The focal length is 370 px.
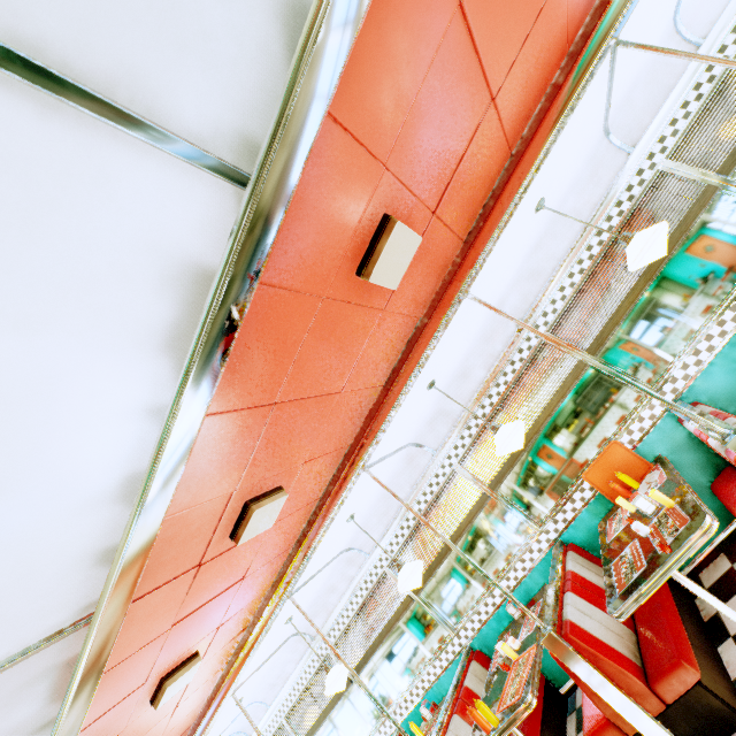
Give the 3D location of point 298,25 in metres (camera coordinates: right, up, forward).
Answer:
(-0.18, 0.90, 0.97)

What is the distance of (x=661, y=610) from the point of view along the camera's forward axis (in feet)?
10.0

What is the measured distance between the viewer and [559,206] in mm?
3918

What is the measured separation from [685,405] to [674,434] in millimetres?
483

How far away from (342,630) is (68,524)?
596cm

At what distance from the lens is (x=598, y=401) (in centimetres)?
412

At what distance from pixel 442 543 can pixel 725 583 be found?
284 cm

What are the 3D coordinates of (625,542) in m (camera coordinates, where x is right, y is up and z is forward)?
(2.25, -1.52, 3.22)

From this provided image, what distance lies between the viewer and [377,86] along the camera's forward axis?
1413mm

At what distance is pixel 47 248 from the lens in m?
0.82

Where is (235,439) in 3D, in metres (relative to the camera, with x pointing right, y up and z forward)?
(-0.71, -0.39, 1.98)

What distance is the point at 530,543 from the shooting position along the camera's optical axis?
4473mm

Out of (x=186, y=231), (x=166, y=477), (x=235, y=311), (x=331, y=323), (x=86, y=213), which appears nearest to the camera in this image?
(x=86, y=213)

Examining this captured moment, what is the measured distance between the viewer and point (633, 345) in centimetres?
394

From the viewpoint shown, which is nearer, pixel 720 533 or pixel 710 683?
pixel 710 683

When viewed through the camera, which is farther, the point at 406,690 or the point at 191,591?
the point at 406,690

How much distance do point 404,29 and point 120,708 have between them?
4.53 m

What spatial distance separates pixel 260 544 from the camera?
3.10 meters

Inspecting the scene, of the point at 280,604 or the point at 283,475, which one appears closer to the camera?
the point at 283,475

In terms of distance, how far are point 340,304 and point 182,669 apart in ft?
11.4

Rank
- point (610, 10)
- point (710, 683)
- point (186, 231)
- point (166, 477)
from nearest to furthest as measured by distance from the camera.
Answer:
1. point (186, 231)
2. point (166, 477)
3. point (610, 10)
4. point (710, 683)

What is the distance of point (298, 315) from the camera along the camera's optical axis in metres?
1.81

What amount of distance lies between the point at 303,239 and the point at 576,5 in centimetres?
233
